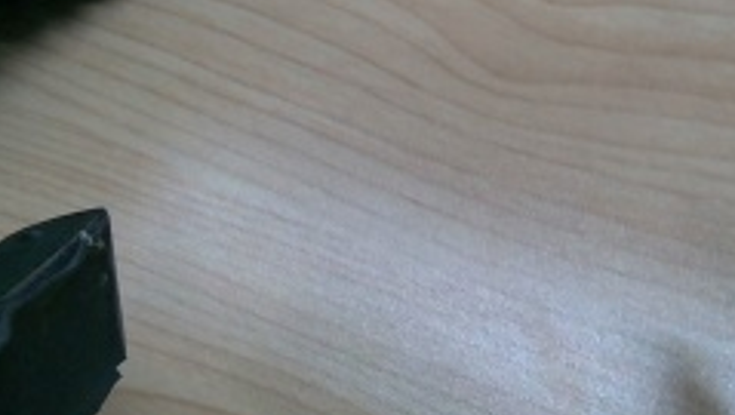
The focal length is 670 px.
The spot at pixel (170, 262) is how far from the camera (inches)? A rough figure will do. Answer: ~5 inches
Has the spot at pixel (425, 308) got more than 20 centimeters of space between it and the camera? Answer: no
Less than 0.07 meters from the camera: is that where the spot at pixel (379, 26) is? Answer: no
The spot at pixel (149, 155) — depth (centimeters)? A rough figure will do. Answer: ~14 centimeters
